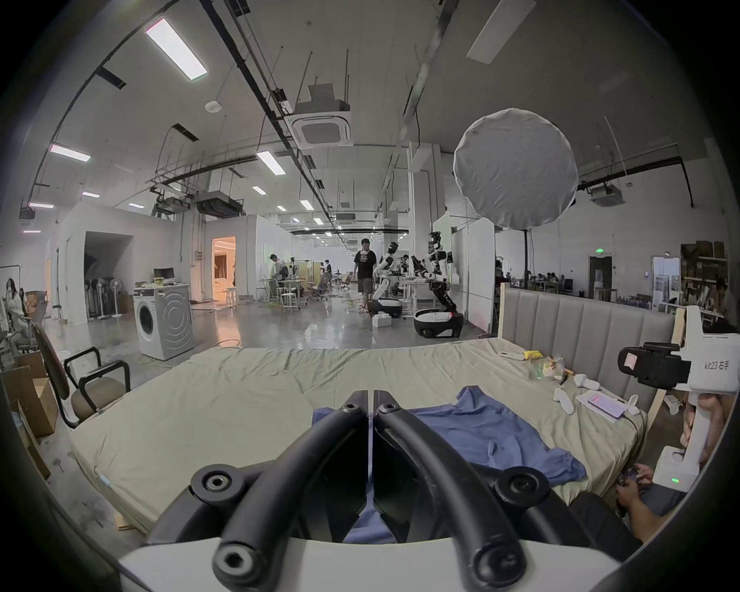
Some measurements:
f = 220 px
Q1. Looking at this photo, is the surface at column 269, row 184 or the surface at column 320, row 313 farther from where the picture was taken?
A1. surface at column 269, row 184

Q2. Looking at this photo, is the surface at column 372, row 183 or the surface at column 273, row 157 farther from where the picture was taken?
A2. surface at column 372, row 183

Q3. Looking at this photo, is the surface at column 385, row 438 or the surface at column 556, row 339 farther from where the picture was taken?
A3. surface at column 556, row 339

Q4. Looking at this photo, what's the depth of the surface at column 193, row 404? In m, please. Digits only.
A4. 0.56

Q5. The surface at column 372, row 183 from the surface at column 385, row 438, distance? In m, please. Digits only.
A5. 9.02

